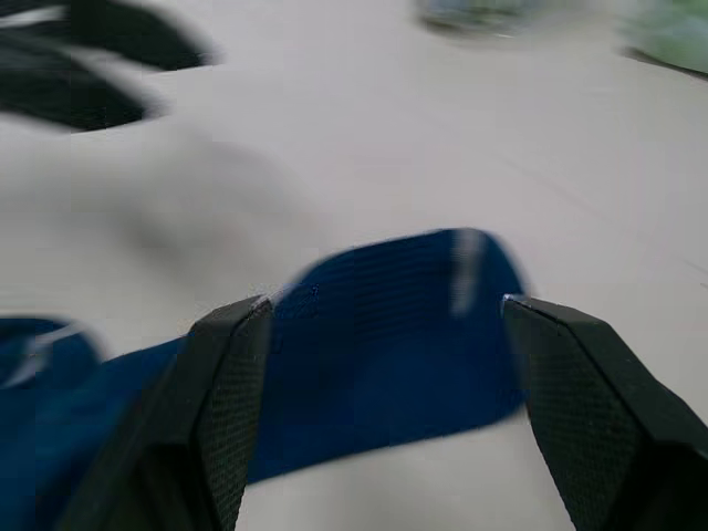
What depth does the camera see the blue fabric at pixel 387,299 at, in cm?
17.8 cm
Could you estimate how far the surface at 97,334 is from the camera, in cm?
19.6 cm
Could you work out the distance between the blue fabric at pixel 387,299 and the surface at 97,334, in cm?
13.3 cm
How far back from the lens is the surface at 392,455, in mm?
144 mm
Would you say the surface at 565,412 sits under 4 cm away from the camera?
nope
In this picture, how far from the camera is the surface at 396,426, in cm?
15.3 cm
